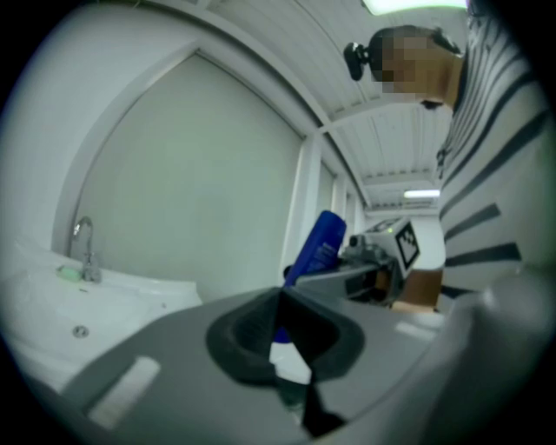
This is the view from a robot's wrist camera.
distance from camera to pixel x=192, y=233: 27.4 inches
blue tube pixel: x=319, y=247
